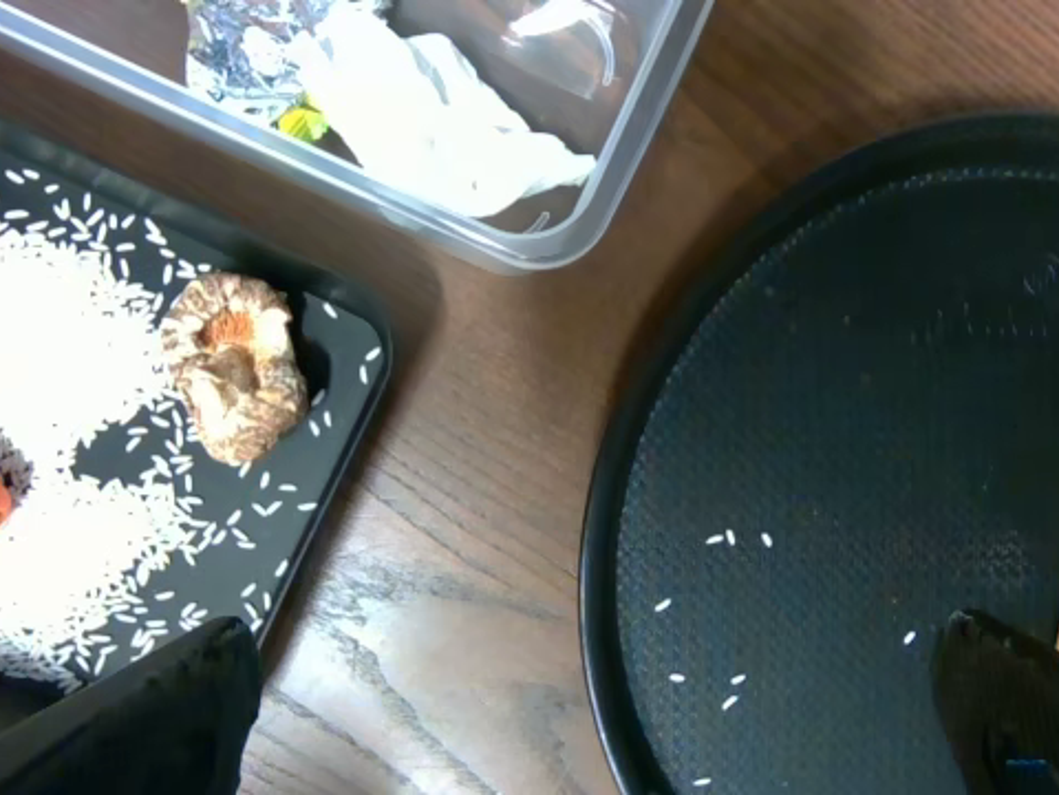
Query: Planning a pinch grasp on the biscuit: how wide is it? Tell me briefly.
Result: Probably around 41 mm.
Query: Quick question, how long is the biscuit? Tell me briefly.
Result: 65 mm, roughly.
Query: Depth reading at the biscuit? Answer in a sentence.
Result: The camera is 241 mm from the biscuit.
